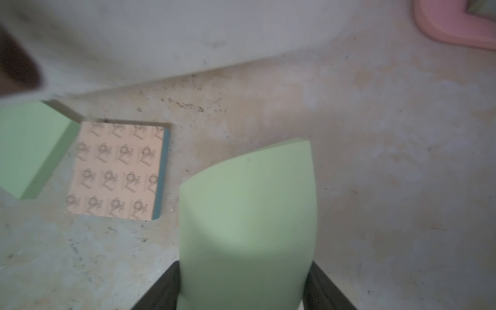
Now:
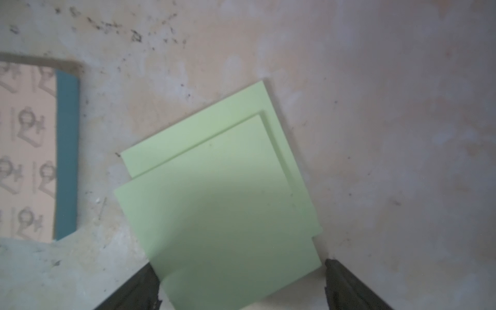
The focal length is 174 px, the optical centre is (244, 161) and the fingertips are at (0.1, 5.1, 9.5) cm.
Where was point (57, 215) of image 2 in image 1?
[155, 204]
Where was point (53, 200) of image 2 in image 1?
[154, 195]
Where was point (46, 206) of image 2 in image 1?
[150, 198]
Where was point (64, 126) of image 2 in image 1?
[163, 155]
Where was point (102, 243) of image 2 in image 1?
[173, 225]
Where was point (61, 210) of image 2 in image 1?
[156, 201]
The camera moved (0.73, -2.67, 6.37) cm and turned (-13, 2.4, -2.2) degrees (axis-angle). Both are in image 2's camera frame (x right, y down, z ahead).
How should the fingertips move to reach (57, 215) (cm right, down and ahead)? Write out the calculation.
In image 1: (155, 204)
Lens distortion: small
With the camera's turn undone = (155, 204) rotated by (13, -2.4, 2.2) degrees = (147, 161)
Shift in x = 147 − 57 = 90 px
Pixels from centre = 147 − 244 = -97 px
Depth = (focal length × move right − pixels from centre × move ahead) ÷ shift = (174 × 0.73 − (-97) × 6.37) ÷ 90 = (127.02 − (-617.89)) ÷ 90 = 744.91 ÷ 90 = 8.3 cm
Right of the camera ≈ -8.9 cm
Down from the camera ≈ 2.4 cm
Offset = (right, down, depth) − fingertips = (-8.9, 2.4, 8.3) − (0.1, 5.1, 9.5) = (-9.0, -2.7, -1.2) cm
Would the fingertips close on that exact spot? no
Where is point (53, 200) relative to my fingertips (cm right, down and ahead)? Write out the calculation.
In image 1: (154, 195)
Lens distortion: small
With the camera's turn undone = (154, 195) rotated by (13, -2.4, 2.2) degrees = (146, 152)
Shift in x = 146 − 53 = 93 px
Pixels from centre = 146 − 244 = -98 px
Depth = (focal length × move right − pixels from centre × move ahead) ÷ shift = (174 × 0.73 − (-98) × 6.37) ÷ 93 = (127.02 − (-624.26)) ÷ 93 = 751.28 ÷ 93 = 8.1 cm
Right of the camera = (x − centre x) × depth ÷ focal length = (53 − 244) × 8.1 ÷ 174 = -8.9 cm
Down from the camera = (y − centre y) × depth ÷ focal length = (200 − 161) × 8.1 ÷ 174 = 1.8 cm
Offset = (right, down, depth) − fingertips = (-8.9, 1.8, 8.1) − (0.1, 5.1, 9.5) = (-9.0, -3.3, -1.4) cm
Would the fingertips close on that exact spot? no
